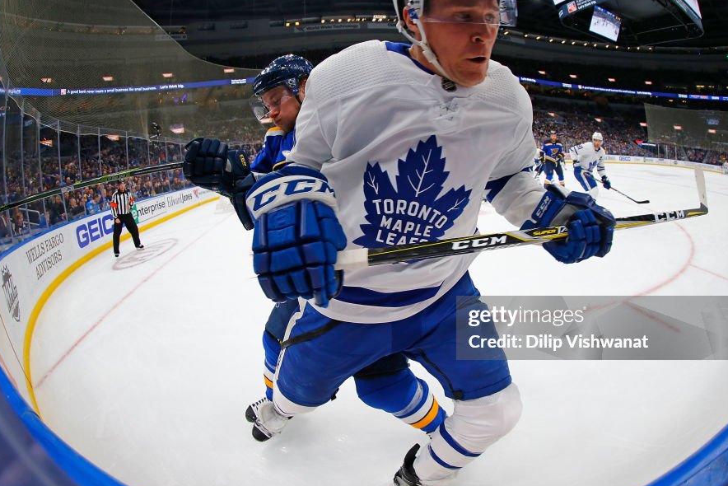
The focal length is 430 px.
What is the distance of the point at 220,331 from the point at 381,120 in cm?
227

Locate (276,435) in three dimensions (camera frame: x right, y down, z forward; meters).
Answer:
(-0.35, 0.77, 1.76)

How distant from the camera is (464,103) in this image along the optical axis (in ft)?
3.45

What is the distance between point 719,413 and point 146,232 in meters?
7.07

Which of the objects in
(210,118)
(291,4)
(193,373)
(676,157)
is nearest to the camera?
(193,373)

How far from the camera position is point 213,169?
152 centimetres

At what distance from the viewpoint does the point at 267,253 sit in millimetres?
874

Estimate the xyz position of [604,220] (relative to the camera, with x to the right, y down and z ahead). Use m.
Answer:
(0.67, -0.06, 1.20)

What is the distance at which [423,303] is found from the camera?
1247 mm

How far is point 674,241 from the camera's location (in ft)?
14.7

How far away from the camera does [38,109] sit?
3496mm

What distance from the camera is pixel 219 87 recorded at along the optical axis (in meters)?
10.1

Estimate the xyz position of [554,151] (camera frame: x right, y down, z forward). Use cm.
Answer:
(357, -170, 799)

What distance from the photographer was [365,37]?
208 inches

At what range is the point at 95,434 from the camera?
5.90 feet

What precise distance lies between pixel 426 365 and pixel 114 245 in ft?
16.1

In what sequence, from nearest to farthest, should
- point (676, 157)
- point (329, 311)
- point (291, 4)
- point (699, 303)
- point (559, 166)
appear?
point (329, 311) < point (699, 303) < point (676, 157) < point (291, 4) < point (559, 166)

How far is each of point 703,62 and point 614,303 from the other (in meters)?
4.82

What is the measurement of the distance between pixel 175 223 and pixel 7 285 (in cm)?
536

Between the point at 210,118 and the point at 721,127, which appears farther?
the point at 210,118

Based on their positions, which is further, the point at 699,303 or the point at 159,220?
the point at 159,220

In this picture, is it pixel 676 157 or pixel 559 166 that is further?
pixel 559 166

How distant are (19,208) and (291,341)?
2.52m
